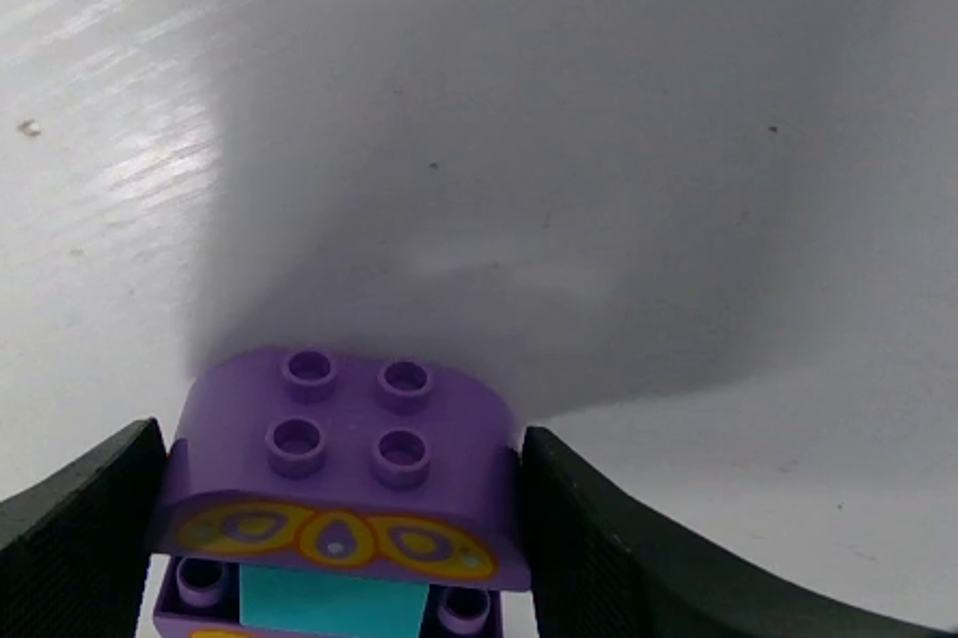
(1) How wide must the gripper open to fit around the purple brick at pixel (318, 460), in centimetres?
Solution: 3.6 cm
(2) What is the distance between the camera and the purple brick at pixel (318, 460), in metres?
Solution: 0.124 m
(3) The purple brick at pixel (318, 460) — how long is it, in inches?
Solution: 2.1 in
